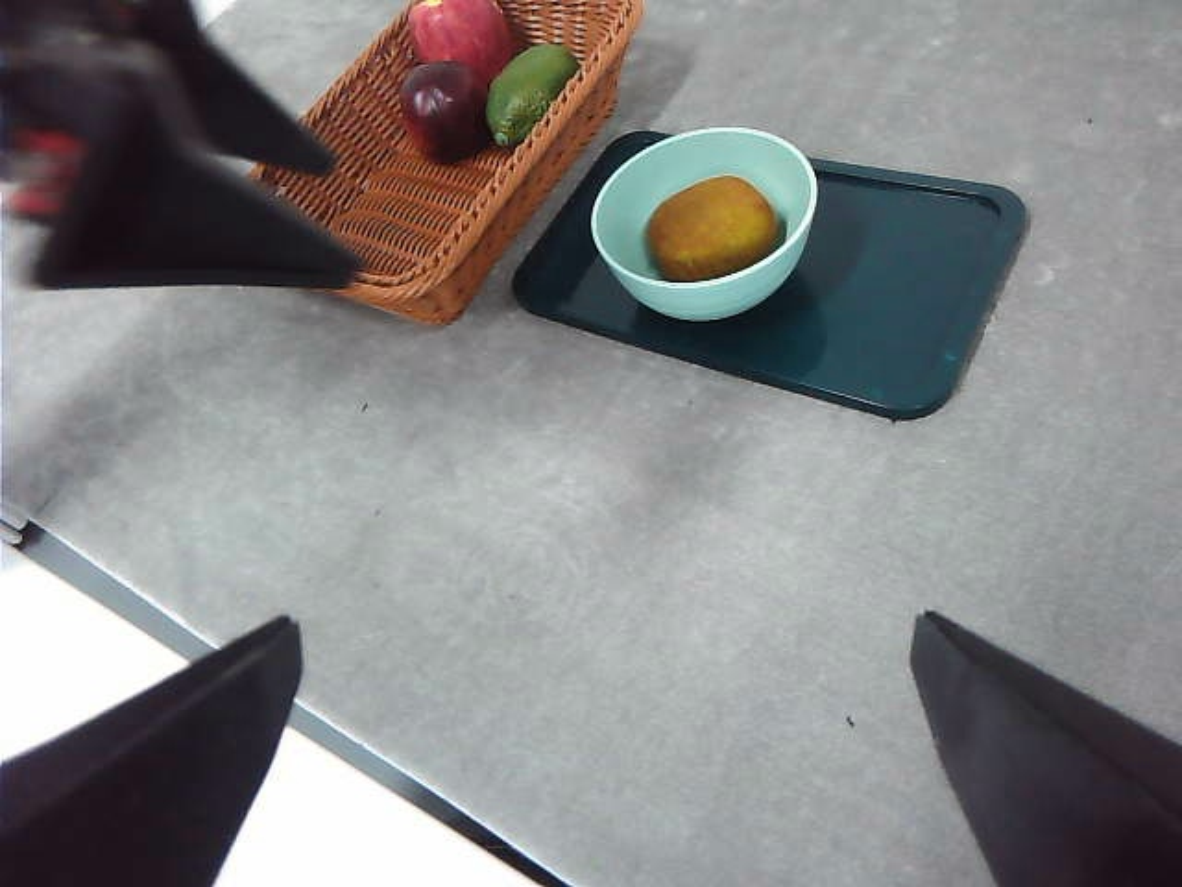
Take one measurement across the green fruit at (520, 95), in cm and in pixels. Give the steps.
Actual size: about 7.4 cm
Endpoints: (491, 131), (560, 46)
Apparent size = sqrt((560 - 491)^2 + (131 - 46)^2) = 109 px
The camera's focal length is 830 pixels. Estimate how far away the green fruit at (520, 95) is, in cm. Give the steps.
Distance from the camera = focal length * actual size / apparent size = 830 * 7.4 / 109 = 56.3 cm
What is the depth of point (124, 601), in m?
0.46
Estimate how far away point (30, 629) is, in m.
0.46
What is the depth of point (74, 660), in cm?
44.6
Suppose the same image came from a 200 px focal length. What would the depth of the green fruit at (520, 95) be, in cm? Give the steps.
Distance from the camera = focal length * actual size / apparent size = 200 * 7.4 / 109 = 13.6 cm
